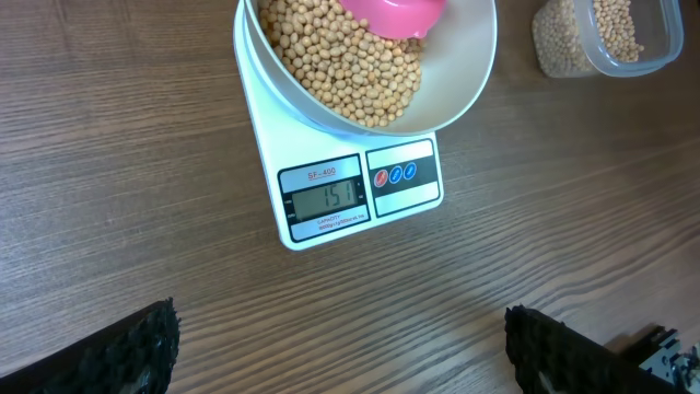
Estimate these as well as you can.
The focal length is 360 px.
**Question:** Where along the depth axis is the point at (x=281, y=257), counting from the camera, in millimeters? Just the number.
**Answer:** 274

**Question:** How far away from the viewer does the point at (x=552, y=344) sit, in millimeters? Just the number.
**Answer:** 81

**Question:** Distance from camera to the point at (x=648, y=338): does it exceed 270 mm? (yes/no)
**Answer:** Yes.

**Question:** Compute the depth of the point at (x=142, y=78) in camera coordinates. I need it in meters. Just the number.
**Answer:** 0.242

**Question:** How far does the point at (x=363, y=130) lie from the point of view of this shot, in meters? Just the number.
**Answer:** 0.197

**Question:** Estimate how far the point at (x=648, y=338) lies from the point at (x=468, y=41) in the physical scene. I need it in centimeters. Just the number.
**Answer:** 45.9

